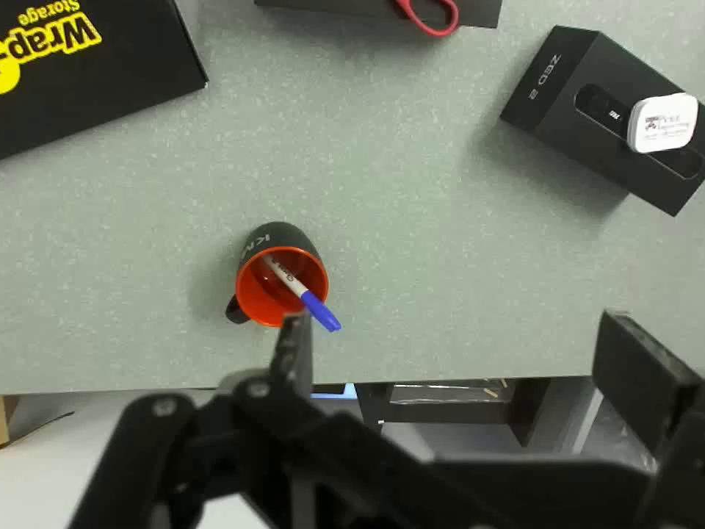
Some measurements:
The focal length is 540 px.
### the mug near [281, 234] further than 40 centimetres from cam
yes

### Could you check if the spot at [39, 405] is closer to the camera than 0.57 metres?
no

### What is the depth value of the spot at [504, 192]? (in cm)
About 60.4 centimetres.

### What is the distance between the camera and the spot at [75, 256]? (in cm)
The spot at [75, 256] sits about 55.4 centimetres away.

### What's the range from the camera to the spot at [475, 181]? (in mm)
It's roughly 592 millimetres from the lens.

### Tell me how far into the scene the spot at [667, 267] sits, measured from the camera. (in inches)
I'd estimate 27.3 inches.

